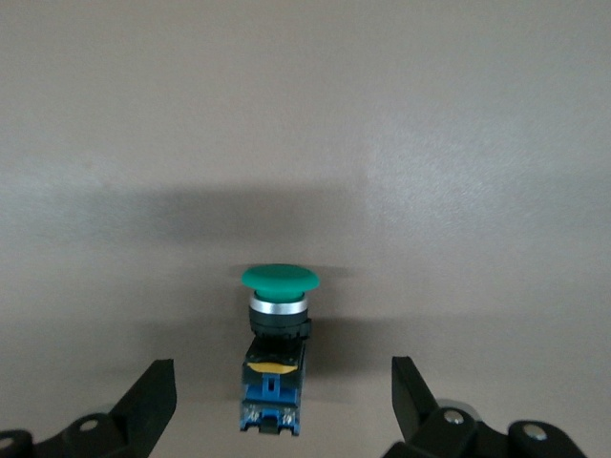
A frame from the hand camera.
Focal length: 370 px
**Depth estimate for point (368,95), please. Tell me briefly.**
Looks like 7.7 in.

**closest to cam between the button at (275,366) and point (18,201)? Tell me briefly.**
Closer: the button at (275,366)

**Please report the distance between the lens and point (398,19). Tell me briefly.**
Around 7.6 in.

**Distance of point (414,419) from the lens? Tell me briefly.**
Roughly 4.6 in from the viewpoint.

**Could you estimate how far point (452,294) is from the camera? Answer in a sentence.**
The camera is 8.0 in from point (452,294).

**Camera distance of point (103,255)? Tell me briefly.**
8.3 in from the camera.

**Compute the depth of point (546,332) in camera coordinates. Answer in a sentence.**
The depth is 8.0 in.

